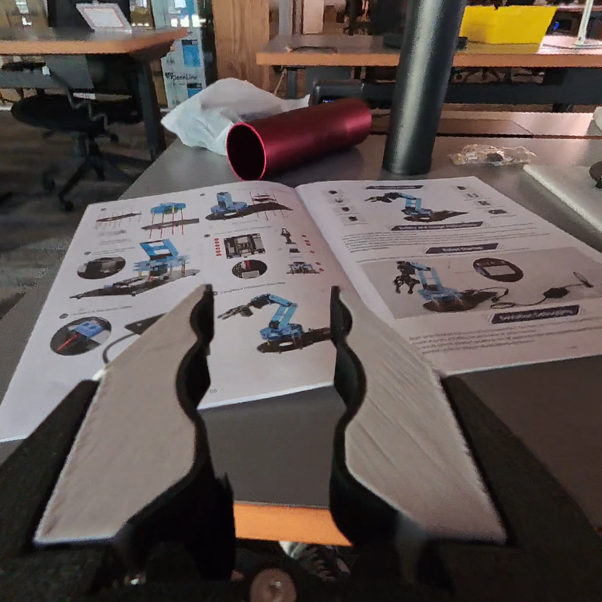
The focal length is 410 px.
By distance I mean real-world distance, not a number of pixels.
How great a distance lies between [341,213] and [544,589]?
1.148ft

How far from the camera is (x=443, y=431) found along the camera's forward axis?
80mm

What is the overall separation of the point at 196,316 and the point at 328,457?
10.0cm

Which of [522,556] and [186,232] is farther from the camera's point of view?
[186,232]

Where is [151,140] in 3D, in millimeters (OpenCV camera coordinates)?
(-640, -674, 1745)

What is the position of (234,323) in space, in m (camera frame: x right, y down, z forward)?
(-0.041, 0.014, 0.245)

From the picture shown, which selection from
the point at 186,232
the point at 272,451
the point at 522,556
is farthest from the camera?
the point at 186,232

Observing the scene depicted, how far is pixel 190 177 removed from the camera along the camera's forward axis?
46.7cm

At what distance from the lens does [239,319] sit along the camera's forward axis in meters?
0.247

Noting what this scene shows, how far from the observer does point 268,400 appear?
20.3 centimetres

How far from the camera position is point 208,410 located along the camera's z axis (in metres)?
0.196

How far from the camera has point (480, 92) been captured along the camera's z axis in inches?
53.12

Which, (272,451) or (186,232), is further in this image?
(186,232)

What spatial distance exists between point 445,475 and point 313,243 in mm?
276

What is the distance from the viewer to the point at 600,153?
0.575 metres

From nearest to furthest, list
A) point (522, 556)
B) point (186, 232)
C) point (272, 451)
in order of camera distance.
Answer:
point (522, 556), point (272, 451), point (186, 232)

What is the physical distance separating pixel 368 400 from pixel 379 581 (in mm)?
39

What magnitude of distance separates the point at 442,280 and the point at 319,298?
0.096 m

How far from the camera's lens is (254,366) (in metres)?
0.216

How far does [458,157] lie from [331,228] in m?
0.277

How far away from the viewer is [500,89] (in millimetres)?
1347

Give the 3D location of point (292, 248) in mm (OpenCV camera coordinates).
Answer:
(-8, -40, 319)
